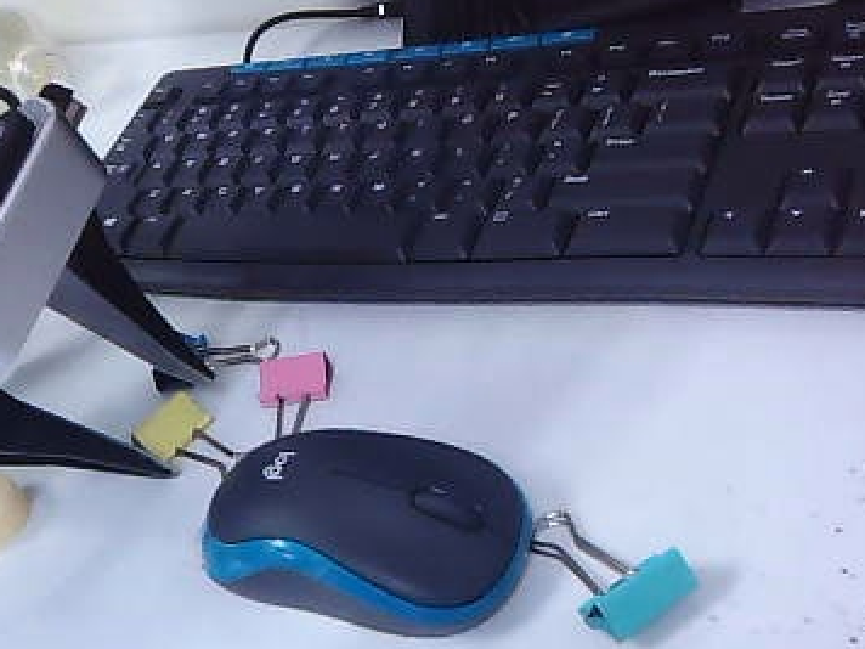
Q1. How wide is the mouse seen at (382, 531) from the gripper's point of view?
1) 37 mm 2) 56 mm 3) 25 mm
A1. 2) 56 mm

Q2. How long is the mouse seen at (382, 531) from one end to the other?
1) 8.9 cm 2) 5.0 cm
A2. 1) 8.9 cm

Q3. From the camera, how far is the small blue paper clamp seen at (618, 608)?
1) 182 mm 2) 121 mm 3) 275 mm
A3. 3) 275 mm

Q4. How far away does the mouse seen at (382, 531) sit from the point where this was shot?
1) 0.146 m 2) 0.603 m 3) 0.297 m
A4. 3) 0.297 m

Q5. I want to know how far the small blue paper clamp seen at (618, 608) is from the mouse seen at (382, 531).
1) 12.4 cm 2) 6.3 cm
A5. 2) 6.3 cm

